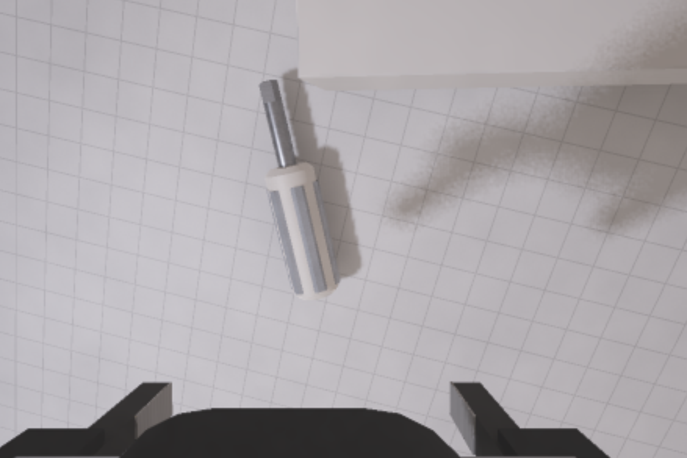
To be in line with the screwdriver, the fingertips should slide 1.1 cm to the left.
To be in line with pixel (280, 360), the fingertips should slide 2.7 cm to the left.
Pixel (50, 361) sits 23.6 cm from the gripper's fingertips.
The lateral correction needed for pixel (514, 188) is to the right.
